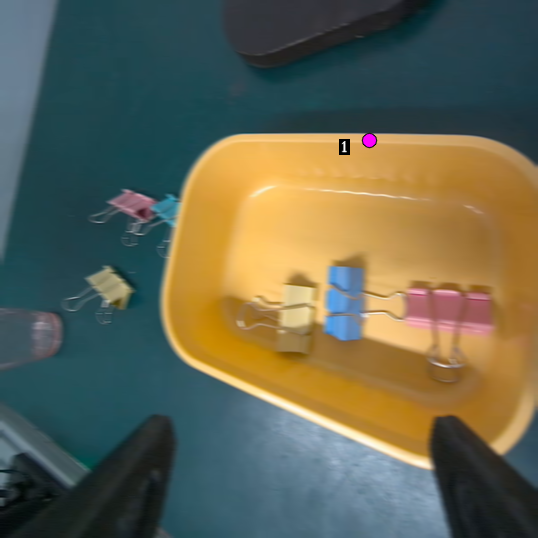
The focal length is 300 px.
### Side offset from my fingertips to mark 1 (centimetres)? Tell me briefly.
I'd say 4.6 cm to the right.

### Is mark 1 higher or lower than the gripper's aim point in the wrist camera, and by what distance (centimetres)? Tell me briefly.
Jog 6.8 cm up.

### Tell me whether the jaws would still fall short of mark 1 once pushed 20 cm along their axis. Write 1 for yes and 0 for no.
0

